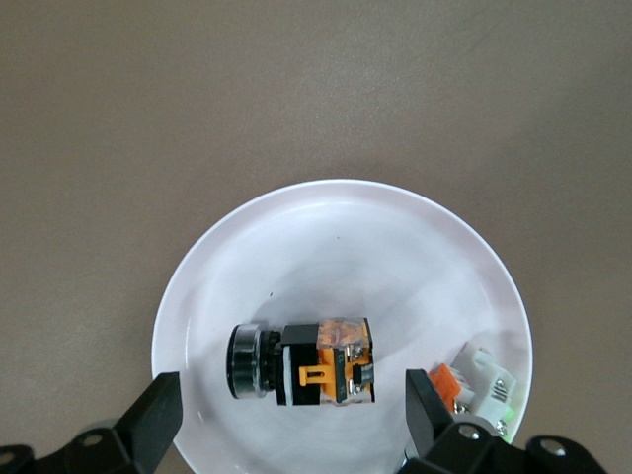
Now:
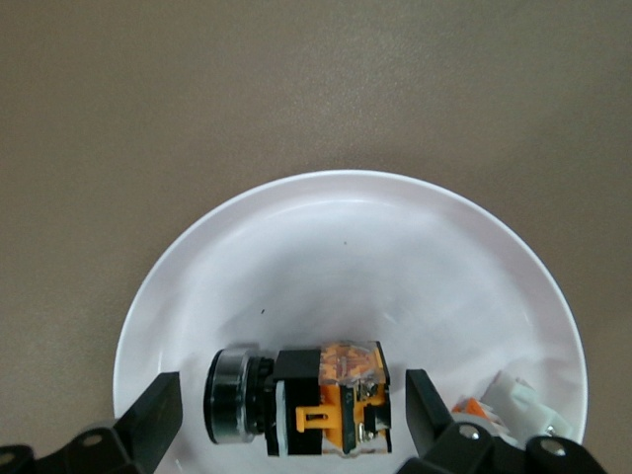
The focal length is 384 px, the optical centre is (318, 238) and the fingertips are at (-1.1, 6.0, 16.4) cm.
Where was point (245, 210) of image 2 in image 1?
[255, 213]
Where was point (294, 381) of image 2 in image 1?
[297, 345]
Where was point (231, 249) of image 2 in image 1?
[245, 244]
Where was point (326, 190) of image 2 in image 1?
[322, 195]
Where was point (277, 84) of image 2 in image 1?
[281, 108]
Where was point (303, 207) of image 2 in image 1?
[303, 209]
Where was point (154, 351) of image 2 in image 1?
[184, 326]
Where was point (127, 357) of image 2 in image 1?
[163, 332]
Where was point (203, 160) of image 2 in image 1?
[221, 171]
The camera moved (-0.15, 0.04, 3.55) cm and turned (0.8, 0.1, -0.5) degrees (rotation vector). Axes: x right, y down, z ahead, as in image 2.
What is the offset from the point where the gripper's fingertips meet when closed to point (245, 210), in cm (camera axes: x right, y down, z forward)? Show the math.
Same point in image 1: (255, 213)
Lens distortion: small, but the point shifts too little to triangulate reliably
Estimated depth: about 14.7 cm
Right of the camera = (x - centre x) * depth / focal length = (245 - 318) * 14.7 / 384 = -2.8 cm
Down from the camera = (y - centre y) * depth / focal length = (210 - 238) * 14.7 / 384 = -1.1 cm
From the fingertips = (right, down, depth) - fingertips = (-2.8, -1.1, 14.7) - (-1.1, 6.0, 16.4) = (-1.7, -7.1, -1.7) cm
Between the fingers? no
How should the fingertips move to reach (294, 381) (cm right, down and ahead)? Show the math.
Same point in image 1: (297, 345)
Lens distortion: small
Without the rotation = (297, 345) rotated by (-0.8, -0.1, 0.5) degrees = (295, 351)
Disparity in y = 351 - 381 = -30 px
Pixels from centre = 351 - 238 = 113 px
Depth = (focal length * move down - pixels from centre * move ahead) / disparity = (384 * 0.04 - 113 * 3.55) / (-30) = (15.36 - 401.15) / (-30) = -385.79 / (-30) = 12.9 cm
Right of the camera = (x - centre x) * depth / focal length = (294 - 318) * 12.9 / 384 = -0.8 cm
Down from the camera = (y - centre y) * depth / focal length = (381 - 238) * 12.9 / 384 = 4.8 cm
From the fingertips = (right, down, depth) - fingertips = (-0.8, 4.8, 12.9) - (-1.1, 6.0, 16.4) = (0.3, -1.2, -3.5) cm
Between the fingers? maybe
